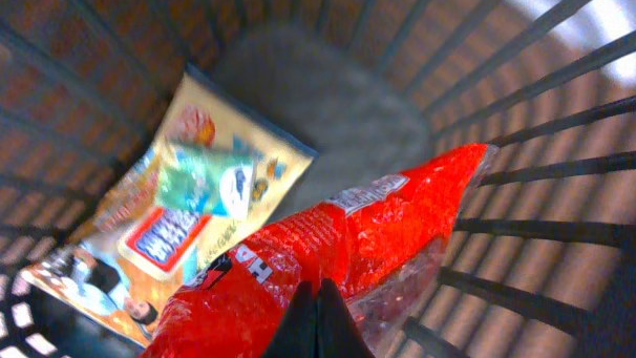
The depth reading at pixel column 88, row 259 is 26.1 cm.
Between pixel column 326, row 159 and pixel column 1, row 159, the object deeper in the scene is pixel column 326, row 159.
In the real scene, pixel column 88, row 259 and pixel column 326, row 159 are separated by 21.5 cm, point to point.
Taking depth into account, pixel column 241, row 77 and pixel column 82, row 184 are 16.7 cm apart.
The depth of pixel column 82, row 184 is 27.0 cm.
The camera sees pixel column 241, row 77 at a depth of 33.5 cm.
